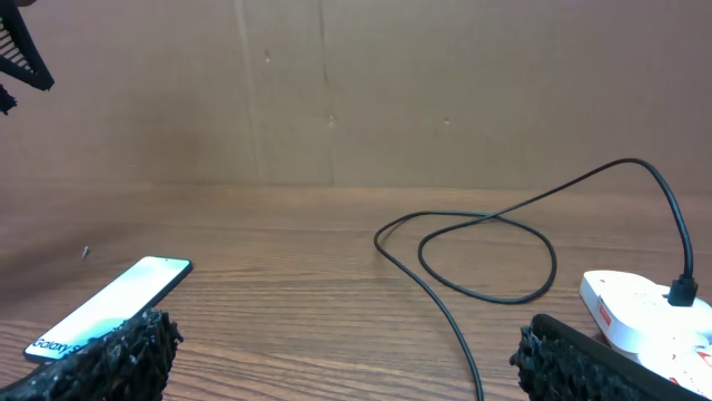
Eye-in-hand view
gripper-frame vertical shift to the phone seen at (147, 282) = Down by 187 millimeters.
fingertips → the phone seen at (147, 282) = 400 millimeters.
